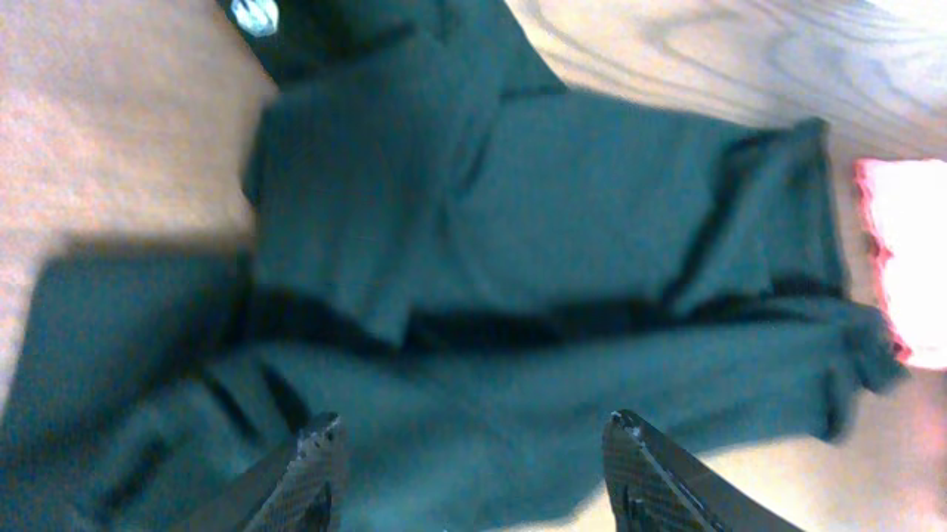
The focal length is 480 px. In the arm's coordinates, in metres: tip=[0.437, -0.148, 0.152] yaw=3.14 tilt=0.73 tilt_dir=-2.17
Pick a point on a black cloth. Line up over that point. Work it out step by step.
Black cloth: at (543, 259)
Going straight down, the gripper lands at: (352, 380)
Error right in the image ≈ 0.120 m
Error up in the image ≈ 0.062 m
Image right, in the arm's axes = (cos(yaw), sin(yaw)) = (cos(3.14), sin(3.14)) = (-1.000, 0.002)
Image up, in the arm's axes = (-sin(yaw), cos(yaw)) = (-0.002, -1.000)
Move = error right · image right + error up · image up = 0.120 · (-1.000, 0.002) + 0.062 · (-0.002, -1.000) = (-0.120, -0.062) m
Goal = tip + move = (0.437, -0.148) + (-0.120, -0.062) = (0.317, -0.210) m
Distance to move = √((-0.120)² + (-0.062)²) = 0.135 m
Lined up before moving (within 0.02 m)? 0.135 ≥ 0.02, so no
